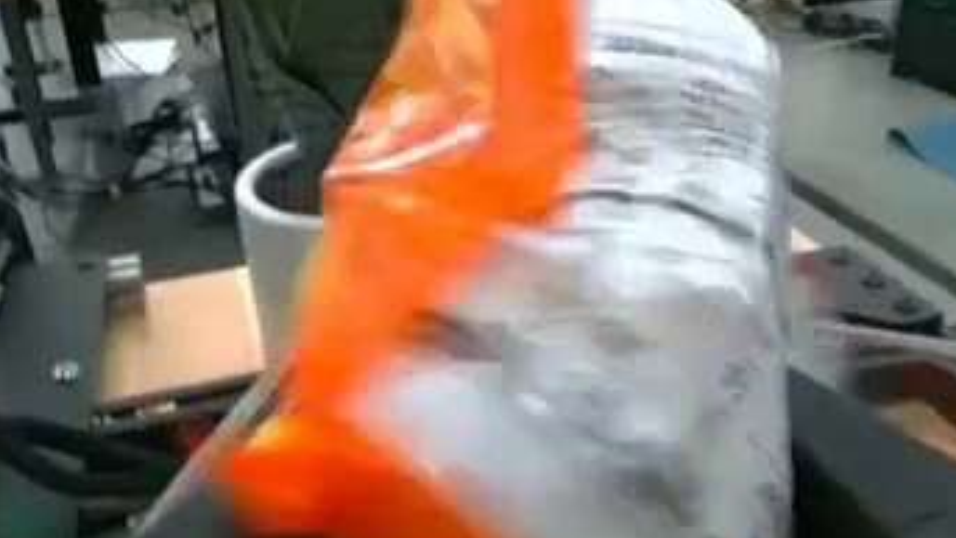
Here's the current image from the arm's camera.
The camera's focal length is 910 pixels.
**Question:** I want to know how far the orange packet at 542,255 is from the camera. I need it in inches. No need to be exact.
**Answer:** 3

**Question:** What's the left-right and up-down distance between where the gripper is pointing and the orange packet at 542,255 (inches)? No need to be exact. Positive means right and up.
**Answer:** (+0, +1)

